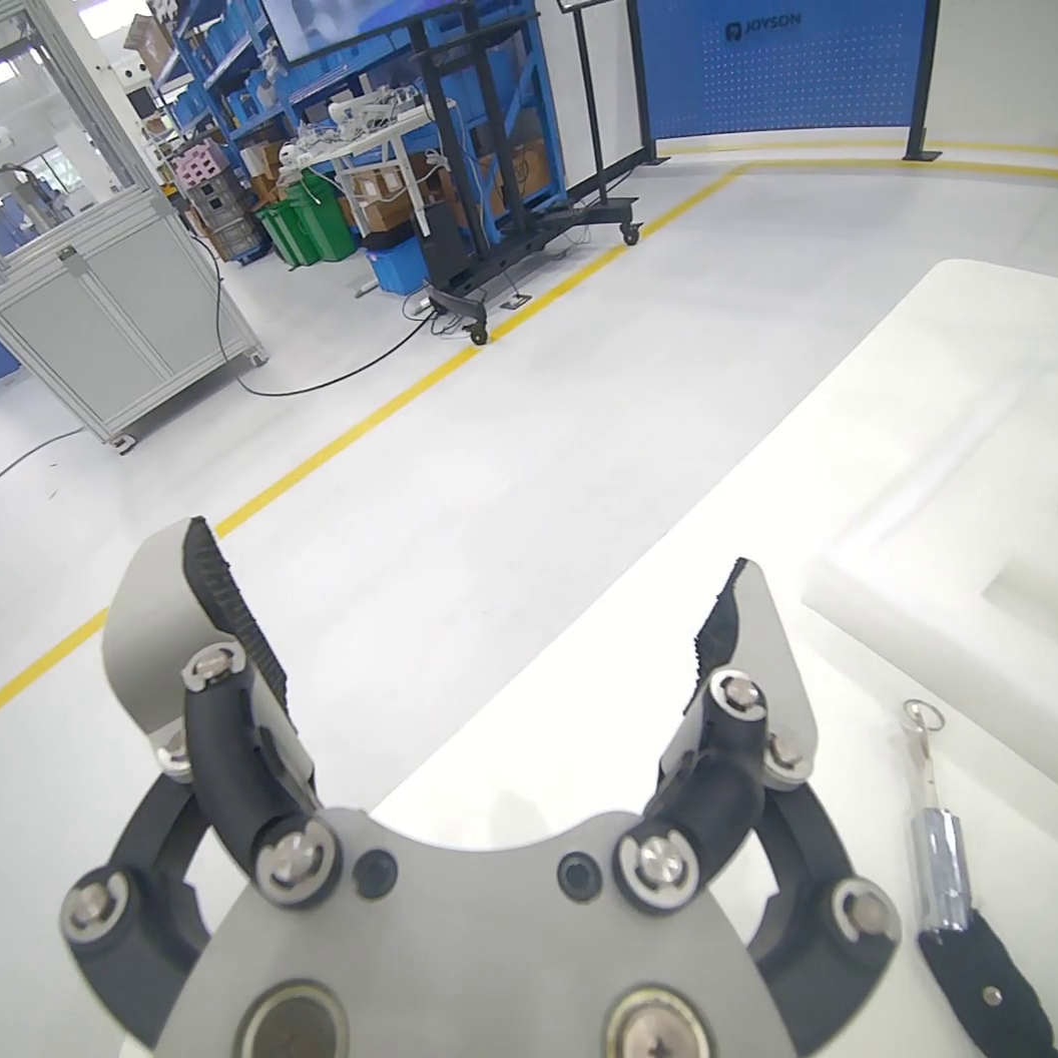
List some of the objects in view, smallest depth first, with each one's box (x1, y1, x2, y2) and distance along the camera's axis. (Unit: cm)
1. white workbench: [302, 103, 434, 236], 206.1 cm
2. black tv stand: [409, 5, 641, 345], 234.5 cm
3. blue partition panel: [639, 0, 925, 138], 248.5 cm
4. cardboard box: [351, 168, 405, 205], 254.1 cm
5. cardboard box: [363, 193, 413, 231], 258.8 cm
6. blue plastic bin: [366, 236, 428, 295], 265.5 cm
7. cardboard box: [489, 139, 550, 214], 267.1 cm
8. cardboard box: [124, 15, 174, 78], 324.3 cm
9. green plastic bin: [287, 172, 356, 260], 348.3 cm
10. green plastic bin: [256, 200, 321, 268], 379.6 cm
11. cardboard box: [249, 174, 284, 205], 418.5 cm

